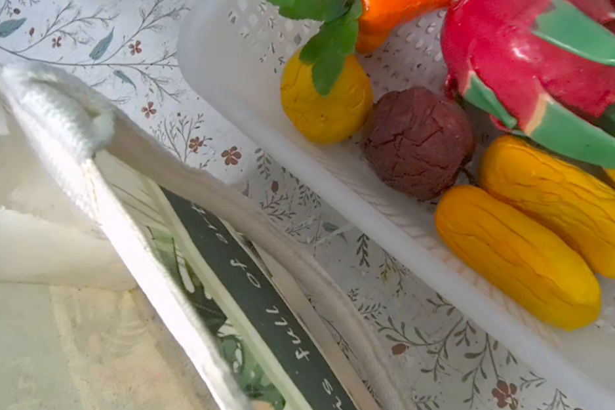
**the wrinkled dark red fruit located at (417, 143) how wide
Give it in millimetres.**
That'd be about 69 millimetres.

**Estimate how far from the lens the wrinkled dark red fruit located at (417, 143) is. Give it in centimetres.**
28.0 centimetres, roughly.

